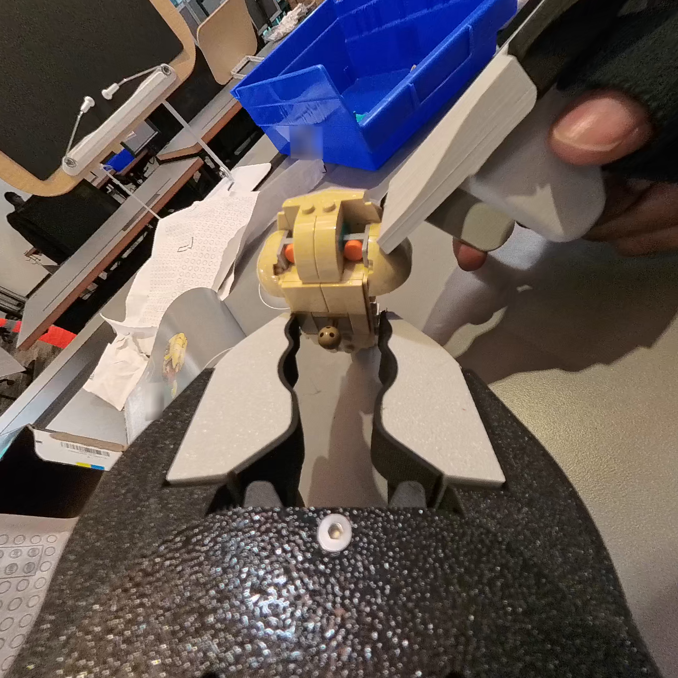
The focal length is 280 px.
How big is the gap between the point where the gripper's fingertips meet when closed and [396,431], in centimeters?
8.1

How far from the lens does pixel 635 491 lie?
0.105 meters

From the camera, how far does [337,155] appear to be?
33.6 cm

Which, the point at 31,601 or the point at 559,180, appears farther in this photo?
the point at 31,601

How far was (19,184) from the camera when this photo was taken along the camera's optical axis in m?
0.390

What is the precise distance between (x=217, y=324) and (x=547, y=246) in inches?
9.59

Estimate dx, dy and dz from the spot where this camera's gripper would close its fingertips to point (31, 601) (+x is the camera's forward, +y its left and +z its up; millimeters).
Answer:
(37, 194, -177)

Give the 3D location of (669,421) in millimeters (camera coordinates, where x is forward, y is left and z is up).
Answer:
(110, -127, -32)

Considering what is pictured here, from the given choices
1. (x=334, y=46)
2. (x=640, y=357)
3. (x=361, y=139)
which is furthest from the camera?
(x=334, y=46)

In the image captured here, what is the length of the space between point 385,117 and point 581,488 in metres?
0.308

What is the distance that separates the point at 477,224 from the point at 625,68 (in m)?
0.068

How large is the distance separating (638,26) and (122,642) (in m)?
0.157

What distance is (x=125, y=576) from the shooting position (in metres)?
0.044

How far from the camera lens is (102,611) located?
0.040m

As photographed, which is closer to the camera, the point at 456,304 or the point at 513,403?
the point at 513,403

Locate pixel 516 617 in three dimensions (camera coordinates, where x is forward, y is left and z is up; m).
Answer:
(0.040, -0.025, -0.039)

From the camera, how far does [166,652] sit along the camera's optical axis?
3.7 cm

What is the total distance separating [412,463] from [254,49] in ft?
7.472

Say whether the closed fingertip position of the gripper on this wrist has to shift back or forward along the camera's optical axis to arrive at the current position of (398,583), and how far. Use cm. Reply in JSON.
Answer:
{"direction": "back", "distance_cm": 10.0}

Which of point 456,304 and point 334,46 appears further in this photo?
point 334,46

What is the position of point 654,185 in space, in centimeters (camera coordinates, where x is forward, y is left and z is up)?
(10.8, -12.0, 5.8)

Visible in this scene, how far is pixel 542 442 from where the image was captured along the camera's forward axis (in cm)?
12.5

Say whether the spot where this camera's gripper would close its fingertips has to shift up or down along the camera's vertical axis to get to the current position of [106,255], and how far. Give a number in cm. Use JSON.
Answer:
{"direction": "up", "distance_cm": 38.4}

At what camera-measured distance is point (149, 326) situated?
12.46 inches

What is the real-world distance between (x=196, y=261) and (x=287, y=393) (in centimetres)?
32.0

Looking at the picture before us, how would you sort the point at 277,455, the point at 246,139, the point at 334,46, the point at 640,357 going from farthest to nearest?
the point at 246,139
the point at 334,46
the point at 640,357
the point at 277,455

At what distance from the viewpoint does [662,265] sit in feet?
0.448
